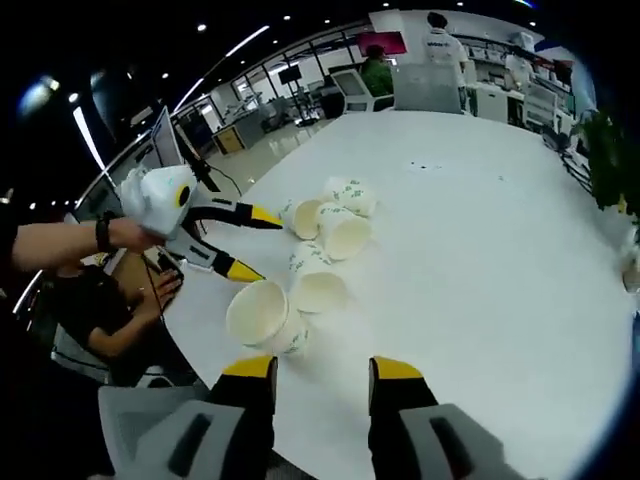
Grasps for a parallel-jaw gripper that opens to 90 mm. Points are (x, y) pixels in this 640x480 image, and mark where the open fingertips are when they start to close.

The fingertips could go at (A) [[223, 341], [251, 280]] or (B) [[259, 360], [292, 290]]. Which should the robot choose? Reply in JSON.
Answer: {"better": "B", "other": "slips"}

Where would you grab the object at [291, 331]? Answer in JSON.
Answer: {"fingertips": [[249, 353], [294, 293]]}

